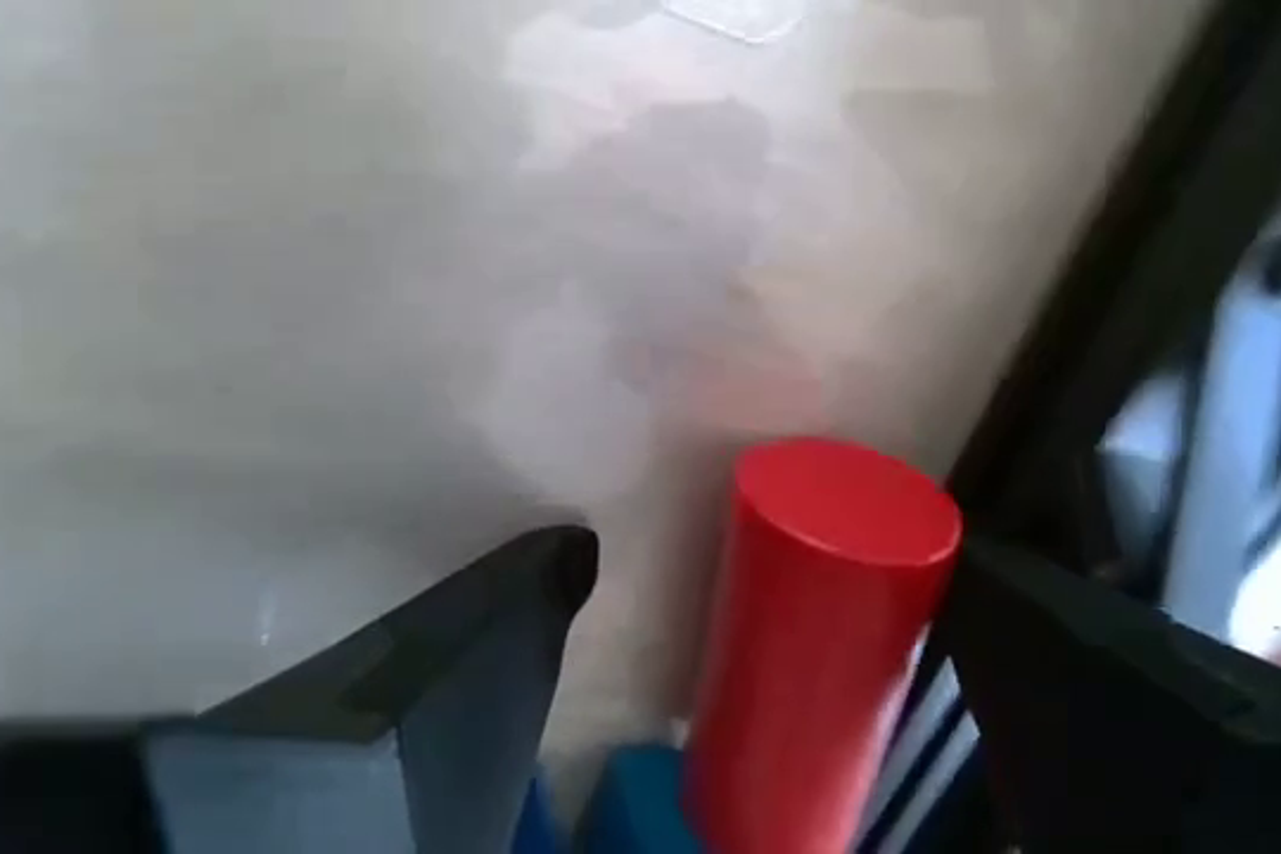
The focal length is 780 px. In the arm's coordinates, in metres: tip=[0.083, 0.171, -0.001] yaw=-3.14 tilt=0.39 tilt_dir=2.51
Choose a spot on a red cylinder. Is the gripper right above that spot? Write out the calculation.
Red cylinder: at (819, 629)
Where the gripper would land: (758, 558)
Gap right in the picture ≈ 0.000 m
Gap up in the picture ≈ 0.005 m (as if seen from straight overhead; perspective puts the point's pixel below the landing spot)
Picture right, in the arm's axes = (cos(yaw), sin(yaw)) = (cos(-3.14), sin(-3.14)) = (-1.000, -0.002)
Picture up, in the arm's axes = (-sin(yaw), cos(yaw)) = (0.002, -1.000)
Move = gap right × picture right + gap up × picture up = 0.000 × (-1.000, -0.002) + 0.005 × (0.002, -1.000) = (0.000, -0.005) m
Goal = tip + move = (0.083, 0.171) + (0.000, -0.005) = (0.083, 0.166) m
Distance to move = √(0.000² + (-0.005)²) = 0.005 m
Lined up (within 0.02 m)? 0.005 < 0.02, so yes
